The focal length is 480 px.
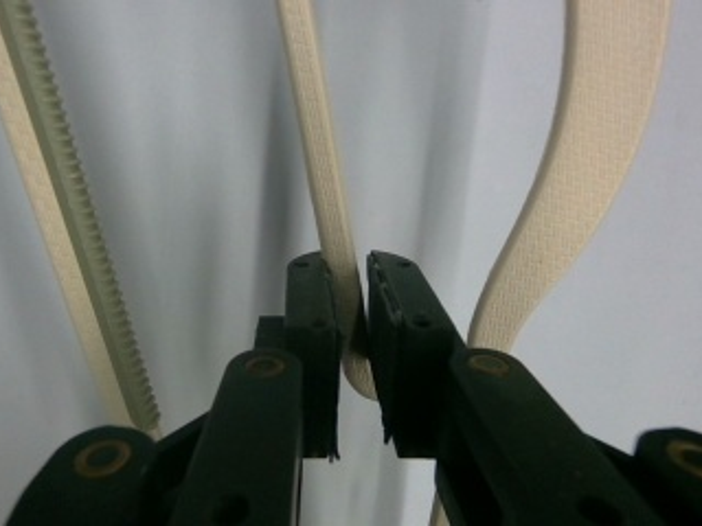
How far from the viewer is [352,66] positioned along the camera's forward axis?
15.1cm

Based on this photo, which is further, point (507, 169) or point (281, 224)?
point (507, 169)

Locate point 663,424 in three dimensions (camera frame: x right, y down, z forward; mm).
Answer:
(158, 82, 256)

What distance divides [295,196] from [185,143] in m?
0.04

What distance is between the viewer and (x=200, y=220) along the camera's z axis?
133 millimetres

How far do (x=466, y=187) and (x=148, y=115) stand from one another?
11.1cm

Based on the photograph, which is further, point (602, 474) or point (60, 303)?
point (60, 303)

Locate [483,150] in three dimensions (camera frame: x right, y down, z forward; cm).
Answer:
(4.8, -4.2, 18.0)

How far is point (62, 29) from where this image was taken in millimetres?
111

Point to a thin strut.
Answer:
(325, 220)

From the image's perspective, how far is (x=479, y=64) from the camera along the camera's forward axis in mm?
176

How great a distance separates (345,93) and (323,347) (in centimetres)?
10.2

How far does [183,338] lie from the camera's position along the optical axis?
0.439 ft

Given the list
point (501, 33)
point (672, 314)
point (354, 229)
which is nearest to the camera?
point (354, 229)

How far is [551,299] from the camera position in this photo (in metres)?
0.21

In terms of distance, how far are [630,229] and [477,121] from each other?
10.1 centimetres

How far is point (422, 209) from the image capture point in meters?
0.17

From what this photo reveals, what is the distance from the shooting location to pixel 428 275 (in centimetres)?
17.4
